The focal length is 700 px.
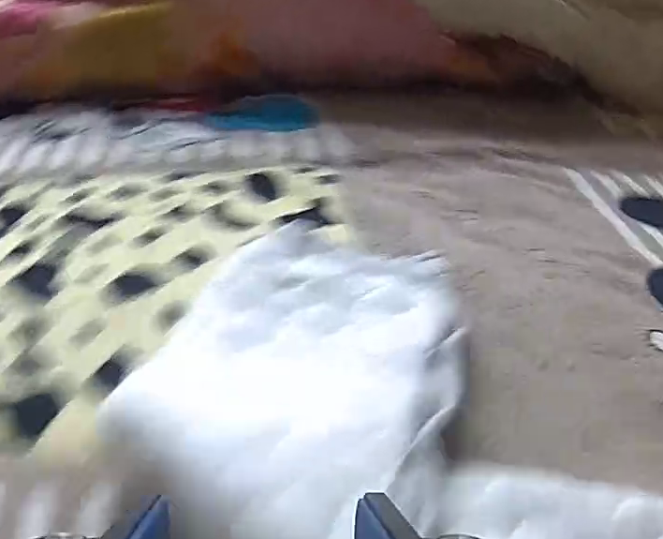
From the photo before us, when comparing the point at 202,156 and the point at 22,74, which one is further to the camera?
the point at 22,74

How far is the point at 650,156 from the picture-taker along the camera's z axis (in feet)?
1.728

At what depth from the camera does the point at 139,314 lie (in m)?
0.328

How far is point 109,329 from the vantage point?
31.7 cm

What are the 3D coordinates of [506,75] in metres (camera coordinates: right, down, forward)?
(0.160, -0.179, 0.608)

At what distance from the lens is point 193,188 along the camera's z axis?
0.447m

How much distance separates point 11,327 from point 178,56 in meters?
0.344

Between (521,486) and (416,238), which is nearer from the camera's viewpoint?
(521,486)

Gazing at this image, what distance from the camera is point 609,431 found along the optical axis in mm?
275

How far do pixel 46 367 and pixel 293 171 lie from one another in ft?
0.761

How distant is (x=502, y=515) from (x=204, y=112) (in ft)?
1.386

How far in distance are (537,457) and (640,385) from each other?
7.6 cm

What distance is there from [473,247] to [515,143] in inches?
6.60

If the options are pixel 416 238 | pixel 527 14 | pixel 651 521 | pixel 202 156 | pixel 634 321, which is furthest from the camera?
pixel 527 14

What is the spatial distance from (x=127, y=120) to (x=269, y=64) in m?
0.133

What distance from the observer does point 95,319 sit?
32.3 centimetres

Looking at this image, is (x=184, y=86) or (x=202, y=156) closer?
(x=202, y=156)

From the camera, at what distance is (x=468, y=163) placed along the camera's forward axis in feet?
1.609

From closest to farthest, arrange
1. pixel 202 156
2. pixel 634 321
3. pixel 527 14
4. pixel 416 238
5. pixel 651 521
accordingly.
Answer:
1. pixel 651 521
2. pixel 634 321
3. pixel 416 238
4. pixel 202 156
5. pixel 527 14

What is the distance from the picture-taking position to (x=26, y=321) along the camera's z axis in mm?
320

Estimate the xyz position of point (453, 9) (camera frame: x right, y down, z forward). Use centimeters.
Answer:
(10.9, -22.7, 57.5)

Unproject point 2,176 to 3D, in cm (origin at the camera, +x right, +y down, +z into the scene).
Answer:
(-23.7, -7.3, 46.5)

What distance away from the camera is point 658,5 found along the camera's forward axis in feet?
1.883
